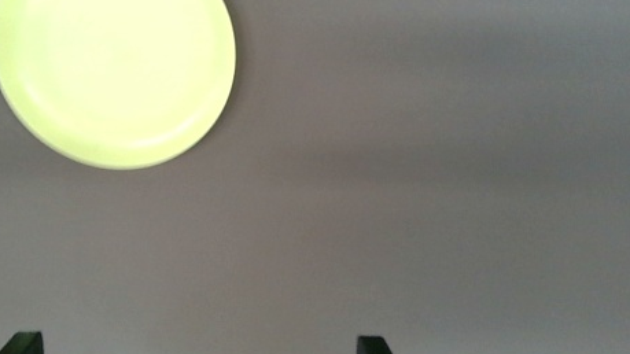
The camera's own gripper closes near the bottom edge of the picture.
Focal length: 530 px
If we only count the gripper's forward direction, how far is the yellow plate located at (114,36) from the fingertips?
about 26.3 cm
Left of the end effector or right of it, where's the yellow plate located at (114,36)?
left
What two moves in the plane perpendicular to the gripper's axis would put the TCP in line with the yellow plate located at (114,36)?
8.4 cm left / 12.3 cm up
